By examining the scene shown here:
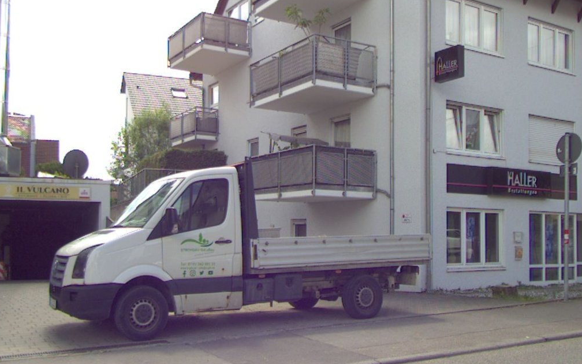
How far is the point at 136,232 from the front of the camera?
7245 mm

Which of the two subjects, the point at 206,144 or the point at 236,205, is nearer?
the point at 236,205

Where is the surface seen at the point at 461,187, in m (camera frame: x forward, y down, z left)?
(14.85, 0.14, -4.26)

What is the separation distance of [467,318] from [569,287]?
6.01 m

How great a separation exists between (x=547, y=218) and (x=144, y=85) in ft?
110

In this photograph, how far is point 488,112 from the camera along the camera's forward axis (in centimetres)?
1604

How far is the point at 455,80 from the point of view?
15.0 meters

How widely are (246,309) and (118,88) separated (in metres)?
42.0

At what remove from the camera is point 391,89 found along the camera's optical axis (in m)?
14.8

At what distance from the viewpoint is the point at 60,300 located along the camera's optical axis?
7.10 meters

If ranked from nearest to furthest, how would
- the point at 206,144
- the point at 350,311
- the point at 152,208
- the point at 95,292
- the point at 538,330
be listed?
the point at 95,292
the point at 152,208
the point at 538,330
the point at 350,311
the point at 206,144

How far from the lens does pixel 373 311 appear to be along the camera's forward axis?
9.25 meters

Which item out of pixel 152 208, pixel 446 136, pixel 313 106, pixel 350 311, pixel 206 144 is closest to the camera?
pixel 152 208

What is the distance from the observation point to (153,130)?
41962 millimetres

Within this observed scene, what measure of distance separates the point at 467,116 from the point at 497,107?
0.92m

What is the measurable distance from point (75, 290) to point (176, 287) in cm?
132

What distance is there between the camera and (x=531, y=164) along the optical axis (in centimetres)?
1653

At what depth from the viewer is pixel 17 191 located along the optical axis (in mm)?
15567

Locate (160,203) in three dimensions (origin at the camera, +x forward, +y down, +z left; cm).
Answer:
(745, 27, 174)

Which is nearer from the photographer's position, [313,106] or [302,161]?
[302,161]

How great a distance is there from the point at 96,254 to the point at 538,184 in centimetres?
1331

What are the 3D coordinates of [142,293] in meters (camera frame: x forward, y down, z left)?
(7.28, 1.41, 1.96)

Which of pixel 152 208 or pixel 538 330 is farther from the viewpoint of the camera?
pixel 538 330
